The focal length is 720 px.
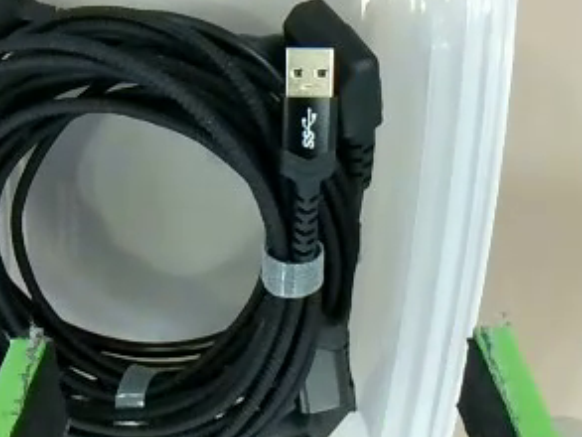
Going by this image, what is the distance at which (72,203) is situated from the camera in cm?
27.9

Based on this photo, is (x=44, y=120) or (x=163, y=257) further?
(x=163, y=257)

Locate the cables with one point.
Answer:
(126, 247)

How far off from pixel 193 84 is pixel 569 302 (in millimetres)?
188

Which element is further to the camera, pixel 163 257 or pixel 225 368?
pixel 163 257

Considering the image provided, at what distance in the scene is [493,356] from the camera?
0.130 meters

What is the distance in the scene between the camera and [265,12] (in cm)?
25.6

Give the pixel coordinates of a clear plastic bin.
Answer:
[475, 30]

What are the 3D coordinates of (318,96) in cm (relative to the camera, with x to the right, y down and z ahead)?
(0.8, -3.4, 19.7)

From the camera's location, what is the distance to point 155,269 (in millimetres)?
287

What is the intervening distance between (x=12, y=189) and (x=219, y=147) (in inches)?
4.19

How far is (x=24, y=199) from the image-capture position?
0.278 m

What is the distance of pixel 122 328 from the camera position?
0.297 metres

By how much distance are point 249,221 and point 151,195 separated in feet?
0.129

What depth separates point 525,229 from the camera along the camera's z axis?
0.287m

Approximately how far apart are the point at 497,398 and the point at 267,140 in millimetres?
118

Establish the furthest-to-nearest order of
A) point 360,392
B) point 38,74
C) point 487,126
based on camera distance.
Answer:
point 360,392
point 38,74
point 487,126

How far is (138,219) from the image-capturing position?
11.03 inches

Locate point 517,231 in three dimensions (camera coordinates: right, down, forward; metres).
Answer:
(0.094, 0.005, 0.288)
